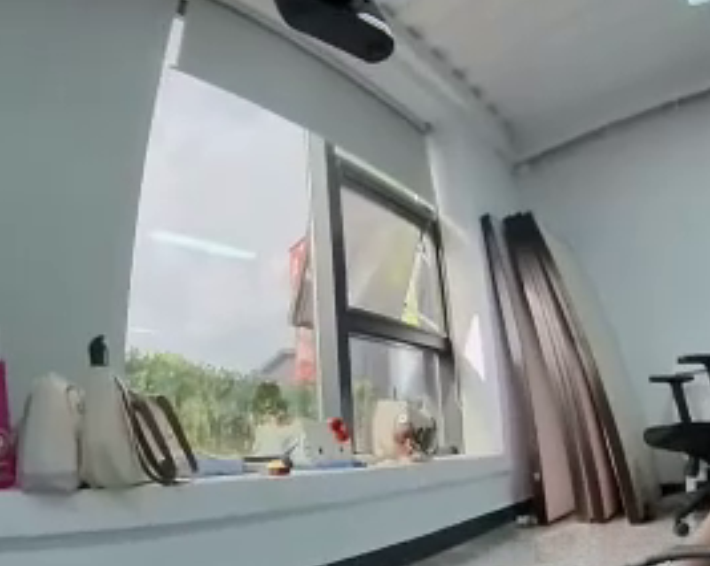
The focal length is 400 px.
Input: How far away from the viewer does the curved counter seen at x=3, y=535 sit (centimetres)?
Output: About 50.3cm.
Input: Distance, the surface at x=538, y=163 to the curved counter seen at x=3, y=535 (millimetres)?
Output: About 4107mm.
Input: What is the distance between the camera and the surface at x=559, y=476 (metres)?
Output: About 1.868m.
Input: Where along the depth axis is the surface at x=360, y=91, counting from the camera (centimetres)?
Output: About 260.7cm.
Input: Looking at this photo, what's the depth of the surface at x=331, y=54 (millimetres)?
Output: About 2418mm.
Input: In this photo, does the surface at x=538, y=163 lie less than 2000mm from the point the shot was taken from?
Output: Nope.
